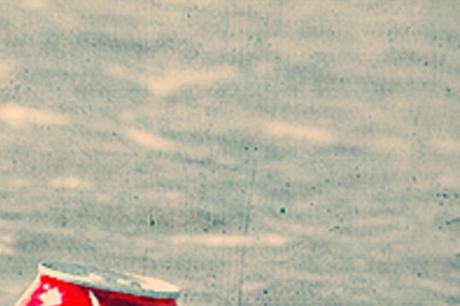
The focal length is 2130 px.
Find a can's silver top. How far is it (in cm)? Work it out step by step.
Location: (109, 281)
Opposite edges: (38, 267), (178, 293)
Size in the image = √((178 - 38)² + (293 - 267)²) = 142 px
Physical size ≈ 5.4 cm
Depth = focal length · physical size / size in the image = 2130 · 5.4 / 142 = 81.0 cm
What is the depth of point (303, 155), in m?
0.977
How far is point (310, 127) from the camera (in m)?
0.977
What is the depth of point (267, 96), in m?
0.975
